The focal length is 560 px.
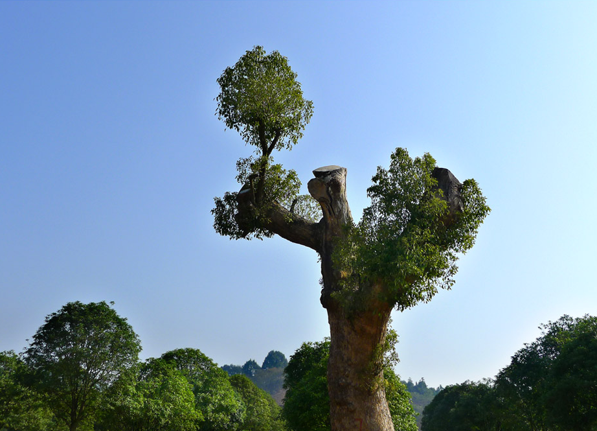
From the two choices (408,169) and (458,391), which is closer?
(408,169)

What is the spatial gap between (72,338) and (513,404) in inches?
854

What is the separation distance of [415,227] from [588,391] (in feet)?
45.2

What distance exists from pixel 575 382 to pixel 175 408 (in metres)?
17.3

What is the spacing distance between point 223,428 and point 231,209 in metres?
21.8

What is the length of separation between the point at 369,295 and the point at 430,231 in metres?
1.76

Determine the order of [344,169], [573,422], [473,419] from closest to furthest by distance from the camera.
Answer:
1. [344,169]
2. [573,422]
3. [473,419]

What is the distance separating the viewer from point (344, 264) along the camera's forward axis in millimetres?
11666

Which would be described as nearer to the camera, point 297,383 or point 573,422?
point 573,422

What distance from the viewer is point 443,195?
1153cm

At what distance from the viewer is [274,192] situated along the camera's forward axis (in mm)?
13730

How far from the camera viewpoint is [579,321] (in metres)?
28.2

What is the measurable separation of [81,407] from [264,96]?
15834mm

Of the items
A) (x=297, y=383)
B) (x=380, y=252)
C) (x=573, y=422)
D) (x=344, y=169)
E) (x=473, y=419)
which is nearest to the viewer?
(x=380, y=252)

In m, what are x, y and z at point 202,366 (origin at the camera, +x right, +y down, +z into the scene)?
(-5.71, 9.02, 33.39)

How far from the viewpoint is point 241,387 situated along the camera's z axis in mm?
38341

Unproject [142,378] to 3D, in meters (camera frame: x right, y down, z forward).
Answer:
(-7.45, 7.75, 26.60)

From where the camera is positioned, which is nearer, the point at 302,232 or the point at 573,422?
the point at 302,232

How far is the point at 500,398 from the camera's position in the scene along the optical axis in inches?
1162

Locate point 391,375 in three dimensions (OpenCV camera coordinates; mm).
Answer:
(2868, 4935, 17293)

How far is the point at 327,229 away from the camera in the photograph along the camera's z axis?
1269 centimetres

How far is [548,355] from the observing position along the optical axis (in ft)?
92.6

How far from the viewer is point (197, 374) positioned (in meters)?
32.6
